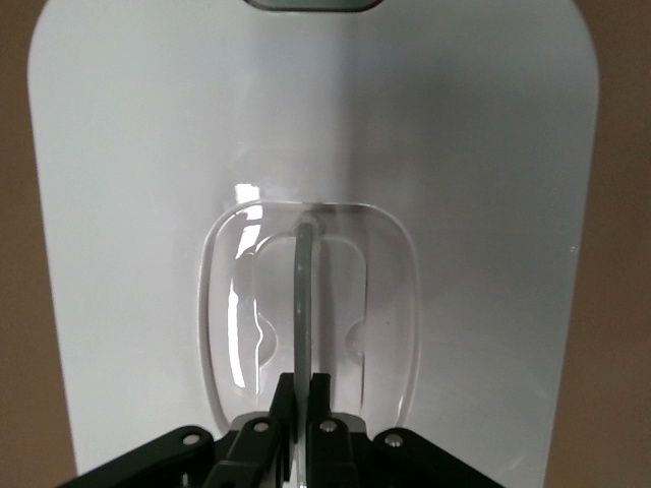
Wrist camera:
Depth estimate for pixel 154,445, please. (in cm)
About 10.6 cm.
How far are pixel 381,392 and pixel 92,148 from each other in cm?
About 21.0 cm.
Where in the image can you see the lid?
344,290
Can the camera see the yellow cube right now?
No.
